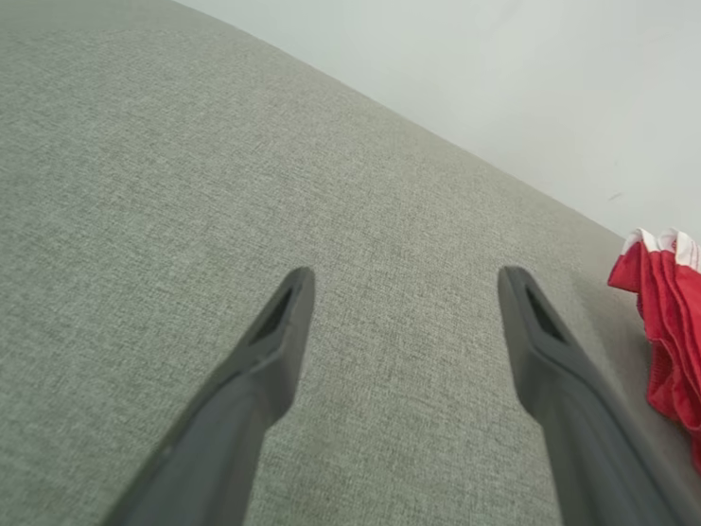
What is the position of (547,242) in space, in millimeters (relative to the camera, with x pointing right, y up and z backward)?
(139, 14, -317)

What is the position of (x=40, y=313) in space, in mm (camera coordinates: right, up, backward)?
(-99, -16, -157)

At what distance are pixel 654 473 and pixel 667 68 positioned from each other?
0.603 meters

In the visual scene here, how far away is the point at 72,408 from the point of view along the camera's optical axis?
14.4 cm

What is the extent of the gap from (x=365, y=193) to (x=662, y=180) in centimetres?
50.4

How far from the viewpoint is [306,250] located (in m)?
0.214

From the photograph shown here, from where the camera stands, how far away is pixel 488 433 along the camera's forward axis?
184 millimetres

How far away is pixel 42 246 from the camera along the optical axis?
0.563 ft

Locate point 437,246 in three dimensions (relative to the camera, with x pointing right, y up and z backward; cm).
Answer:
(4.8, 0.9, -25.4)

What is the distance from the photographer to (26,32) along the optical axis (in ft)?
0.875

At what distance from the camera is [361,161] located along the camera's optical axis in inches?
11.54

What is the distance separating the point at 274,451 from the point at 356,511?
32mm

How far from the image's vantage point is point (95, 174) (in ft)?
0.660

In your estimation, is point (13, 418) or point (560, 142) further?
point (560, 142)

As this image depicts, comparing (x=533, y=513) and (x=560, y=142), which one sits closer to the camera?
(x=533, y=513)

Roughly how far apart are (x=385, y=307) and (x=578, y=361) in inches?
5.35

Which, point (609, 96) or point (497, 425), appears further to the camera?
point (609, 96)

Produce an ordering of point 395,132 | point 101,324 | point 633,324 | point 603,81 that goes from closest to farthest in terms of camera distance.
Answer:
point 101,324 → point 633,324 → point 395,132 → point 603,81

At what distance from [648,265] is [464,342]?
119 millimetres

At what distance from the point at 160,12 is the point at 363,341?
33.1cm

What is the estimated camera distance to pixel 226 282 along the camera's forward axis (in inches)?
7.40

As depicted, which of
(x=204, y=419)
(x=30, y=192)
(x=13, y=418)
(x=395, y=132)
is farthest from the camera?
(x=395, y=132)

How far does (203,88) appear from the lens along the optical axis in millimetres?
286
